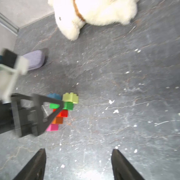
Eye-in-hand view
Relative to the gripper, how far over to the left or right is the green bar @ <69, 106> (inches)? 1.3 left
How far in front of the end effector tip, along its axis, is the green bar @ <69, 106> (inches)? Leave out the unit. 7.1
